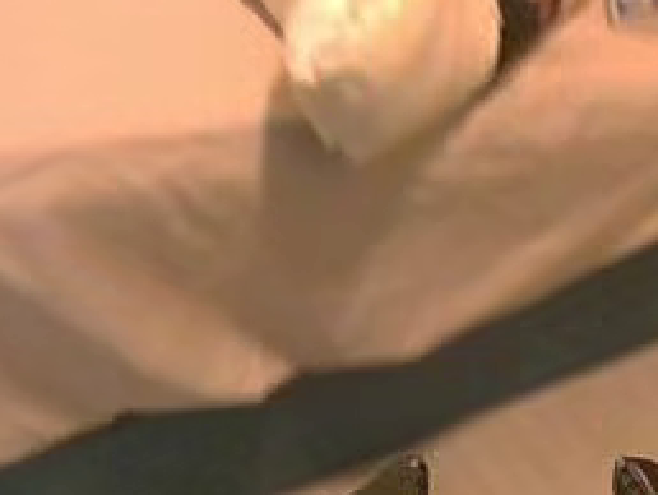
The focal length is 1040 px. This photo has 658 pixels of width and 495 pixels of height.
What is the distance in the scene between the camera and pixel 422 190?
72.8cm

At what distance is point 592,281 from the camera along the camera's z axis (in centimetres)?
91.5

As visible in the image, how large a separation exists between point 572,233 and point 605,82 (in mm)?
124

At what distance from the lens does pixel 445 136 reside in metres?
0.719

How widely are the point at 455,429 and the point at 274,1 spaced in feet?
1.473

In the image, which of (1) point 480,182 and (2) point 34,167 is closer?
(2) point 34,167

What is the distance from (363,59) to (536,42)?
26.6 centimetres

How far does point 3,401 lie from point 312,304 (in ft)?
0.702

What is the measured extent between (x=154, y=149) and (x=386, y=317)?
0.229m

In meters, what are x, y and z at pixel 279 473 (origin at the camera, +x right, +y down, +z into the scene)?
(-0.045, 0.199, 0.879)

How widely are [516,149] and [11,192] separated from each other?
356mm

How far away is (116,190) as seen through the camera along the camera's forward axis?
625mm

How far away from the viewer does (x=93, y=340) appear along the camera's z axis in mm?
657

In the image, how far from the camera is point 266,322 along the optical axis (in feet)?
2.356

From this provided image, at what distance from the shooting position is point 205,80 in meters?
0.677

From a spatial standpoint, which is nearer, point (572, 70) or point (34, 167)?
point (34, 167)

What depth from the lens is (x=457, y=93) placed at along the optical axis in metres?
0.680

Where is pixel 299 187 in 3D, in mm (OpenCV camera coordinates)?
(-19, -37, 676)

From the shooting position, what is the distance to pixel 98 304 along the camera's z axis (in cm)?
65.0

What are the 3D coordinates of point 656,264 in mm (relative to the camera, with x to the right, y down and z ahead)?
(312, 17, 948)
